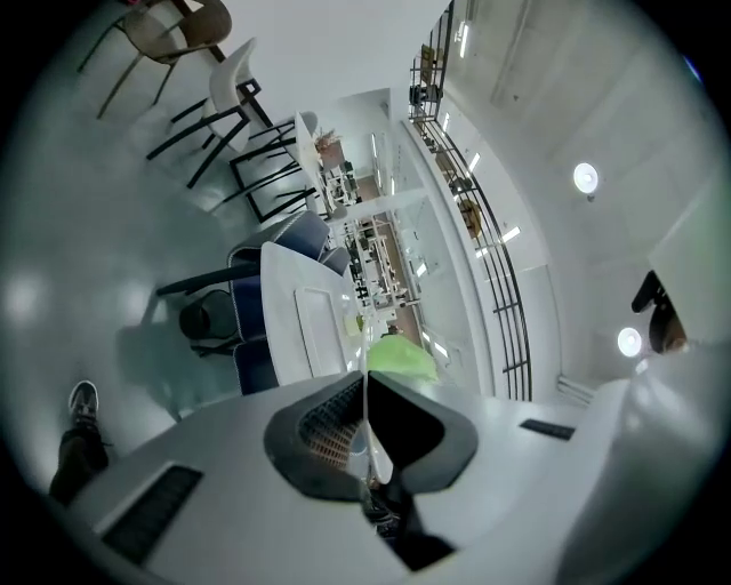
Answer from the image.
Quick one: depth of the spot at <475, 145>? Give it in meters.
3.39
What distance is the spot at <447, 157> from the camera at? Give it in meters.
3.40
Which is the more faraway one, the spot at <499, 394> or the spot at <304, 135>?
spot at <499, 394>
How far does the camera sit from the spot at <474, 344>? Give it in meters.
2.84
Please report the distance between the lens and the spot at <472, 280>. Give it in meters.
2.92
